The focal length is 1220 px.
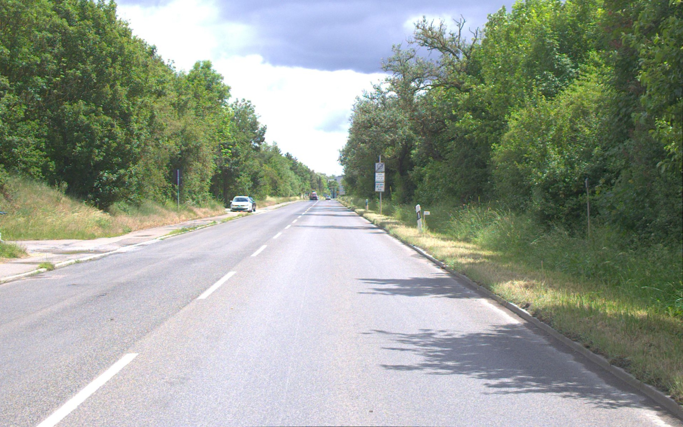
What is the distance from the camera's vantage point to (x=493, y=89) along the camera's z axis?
161 feet

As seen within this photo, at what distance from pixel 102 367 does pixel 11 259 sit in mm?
19754

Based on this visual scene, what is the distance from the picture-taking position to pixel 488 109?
53.7 m

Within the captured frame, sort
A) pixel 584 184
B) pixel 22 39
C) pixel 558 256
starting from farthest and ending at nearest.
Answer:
pixel 22 39 > pixel 584 184 > pixel 558 256

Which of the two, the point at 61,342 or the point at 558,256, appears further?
the point at 558,256

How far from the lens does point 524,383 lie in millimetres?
9965

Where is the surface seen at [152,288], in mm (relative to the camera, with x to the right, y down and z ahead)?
(-3084, 1306, 20139)

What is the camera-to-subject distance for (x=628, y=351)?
34.7 ft

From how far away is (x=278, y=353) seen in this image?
1172 centimetres

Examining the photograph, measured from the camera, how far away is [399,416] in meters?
8.44

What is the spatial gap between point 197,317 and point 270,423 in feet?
22.5

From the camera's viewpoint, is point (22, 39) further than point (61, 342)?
Yes

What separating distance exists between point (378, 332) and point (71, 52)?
1647 inches

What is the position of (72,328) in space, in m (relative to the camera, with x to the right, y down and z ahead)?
(-3.14, 1.40, 14.31)

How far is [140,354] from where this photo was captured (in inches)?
454

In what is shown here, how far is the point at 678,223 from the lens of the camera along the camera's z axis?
21.8 m

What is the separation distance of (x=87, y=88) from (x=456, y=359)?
43.3m

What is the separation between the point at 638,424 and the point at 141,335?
6.33m

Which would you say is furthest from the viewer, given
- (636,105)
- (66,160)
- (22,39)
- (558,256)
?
(66,160)

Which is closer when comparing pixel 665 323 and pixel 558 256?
pixel 665 323

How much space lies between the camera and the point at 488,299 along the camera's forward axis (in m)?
17.9

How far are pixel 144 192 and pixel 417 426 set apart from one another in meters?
55.9

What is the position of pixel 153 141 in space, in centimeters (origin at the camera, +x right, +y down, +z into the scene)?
(-842, -306, 5519)
